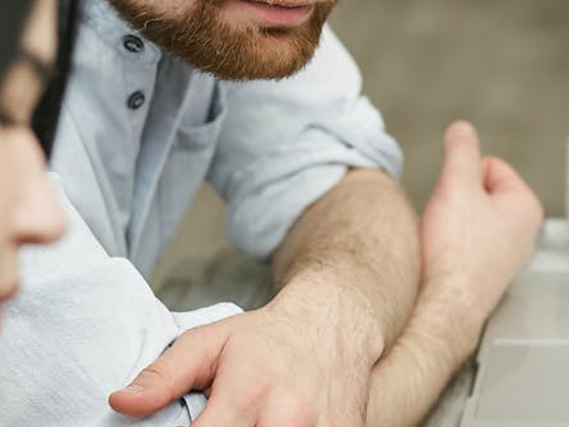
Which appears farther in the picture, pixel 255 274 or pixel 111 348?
pixel 255 274

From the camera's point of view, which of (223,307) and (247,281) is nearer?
(223,307)

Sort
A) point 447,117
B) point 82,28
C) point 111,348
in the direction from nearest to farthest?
point 111,348 → point 82,28 → point 447,117

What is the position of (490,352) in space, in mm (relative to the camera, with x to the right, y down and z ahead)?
(142, 96, 1192)

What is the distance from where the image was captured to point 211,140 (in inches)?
54.4

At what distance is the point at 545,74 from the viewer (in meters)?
3.48

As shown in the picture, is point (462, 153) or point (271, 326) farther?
point (462, 153)

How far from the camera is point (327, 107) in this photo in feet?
4.60

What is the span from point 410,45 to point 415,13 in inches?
8.2

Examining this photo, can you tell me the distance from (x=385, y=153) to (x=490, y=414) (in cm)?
37

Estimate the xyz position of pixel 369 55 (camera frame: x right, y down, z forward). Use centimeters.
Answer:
(18, -34, 364)

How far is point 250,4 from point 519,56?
247cm

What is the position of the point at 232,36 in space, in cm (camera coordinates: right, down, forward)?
(-4, -12, 120)

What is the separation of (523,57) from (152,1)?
2455mm

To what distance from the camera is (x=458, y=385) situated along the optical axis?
1170 mm

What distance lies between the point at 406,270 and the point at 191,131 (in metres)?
0.23

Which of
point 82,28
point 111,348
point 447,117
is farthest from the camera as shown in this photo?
point 447,117

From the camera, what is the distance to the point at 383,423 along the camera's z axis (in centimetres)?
106

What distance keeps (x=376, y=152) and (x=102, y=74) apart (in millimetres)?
278

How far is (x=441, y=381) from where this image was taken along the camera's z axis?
1.14 metres

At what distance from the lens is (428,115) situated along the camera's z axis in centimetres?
331

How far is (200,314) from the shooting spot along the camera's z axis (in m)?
1.07

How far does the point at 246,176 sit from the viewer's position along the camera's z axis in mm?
1400
